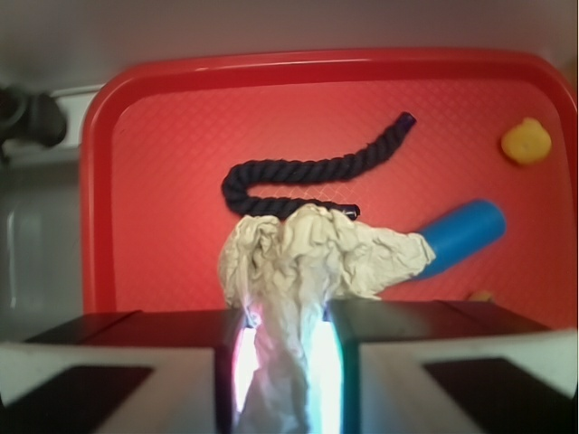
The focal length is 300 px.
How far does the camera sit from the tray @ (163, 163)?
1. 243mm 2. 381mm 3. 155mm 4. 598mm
1

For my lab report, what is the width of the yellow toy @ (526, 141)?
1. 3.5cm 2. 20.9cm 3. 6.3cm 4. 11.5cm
1

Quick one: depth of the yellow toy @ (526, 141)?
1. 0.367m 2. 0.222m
2

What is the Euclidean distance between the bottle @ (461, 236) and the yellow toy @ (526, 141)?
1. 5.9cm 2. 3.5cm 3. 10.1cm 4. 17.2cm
3

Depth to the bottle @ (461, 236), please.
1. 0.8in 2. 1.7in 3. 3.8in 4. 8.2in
4

